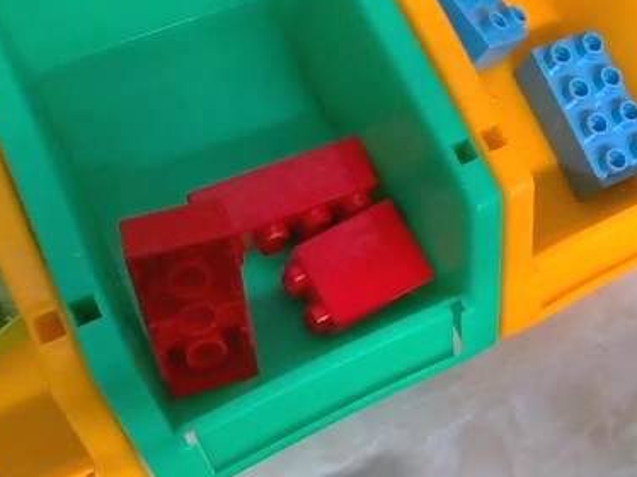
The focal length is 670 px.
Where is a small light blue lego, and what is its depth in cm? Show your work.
Pixel: (583, 104)
Edges: (553, 43), (622, 180)
Apparent span = √((622 - 553)² + (180 - 43)²) = 153 px
Real span ≈ 6.2 cm
Depth = focal length · real span / apparent span = 670 · 6.2 / 153 = 27.2 cm
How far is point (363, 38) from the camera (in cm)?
21.2
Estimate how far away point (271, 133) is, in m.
0.268
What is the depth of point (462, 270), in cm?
21.1
